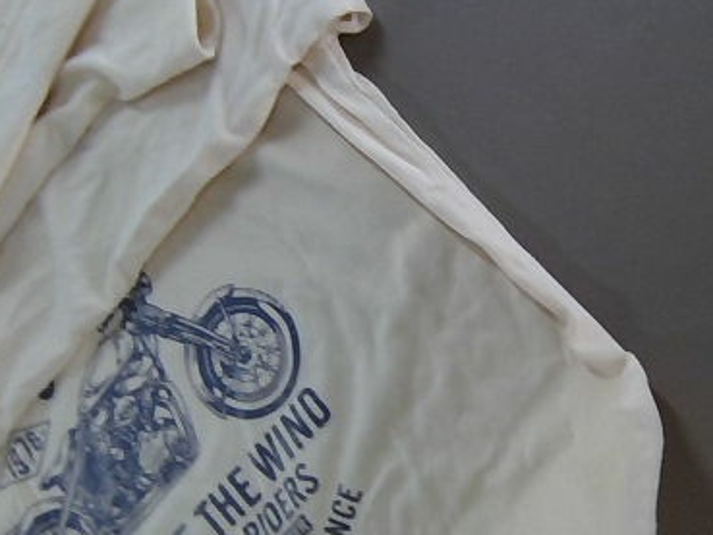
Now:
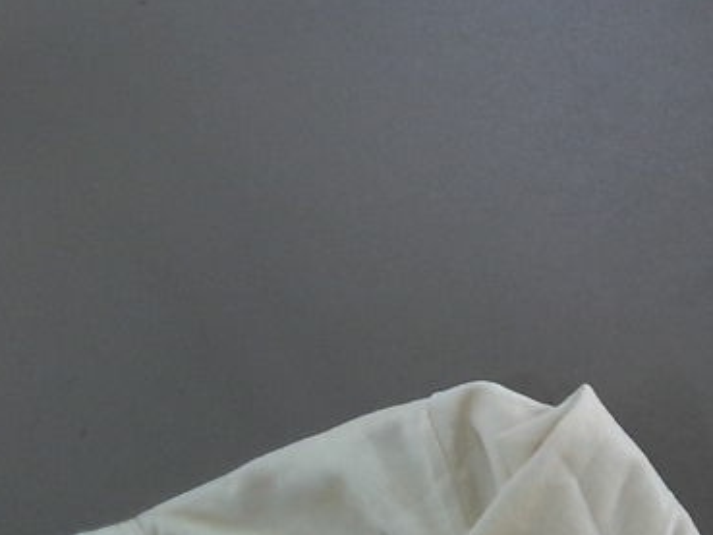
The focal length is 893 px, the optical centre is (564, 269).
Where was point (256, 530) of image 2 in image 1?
out of view
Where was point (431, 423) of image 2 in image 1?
out of view
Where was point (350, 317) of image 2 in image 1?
out of view
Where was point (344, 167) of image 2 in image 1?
out of view
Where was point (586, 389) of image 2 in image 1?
out of view
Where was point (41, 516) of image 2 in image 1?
out of view
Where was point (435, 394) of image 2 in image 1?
out of view
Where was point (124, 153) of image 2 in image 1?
out of view
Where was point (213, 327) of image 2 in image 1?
out of view
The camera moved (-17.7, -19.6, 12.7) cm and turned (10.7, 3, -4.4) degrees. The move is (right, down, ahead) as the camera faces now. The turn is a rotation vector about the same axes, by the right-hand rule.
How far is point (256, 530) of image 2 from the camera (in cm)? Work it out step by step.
In image 1: out of view, so can't triangulate
Depth by eye ≈ 29.1 cm
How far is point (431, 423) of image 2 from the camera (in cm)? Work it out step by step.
In image 1: out of view, so can't triangulate
Depth by eye ≈ 27.8 cm
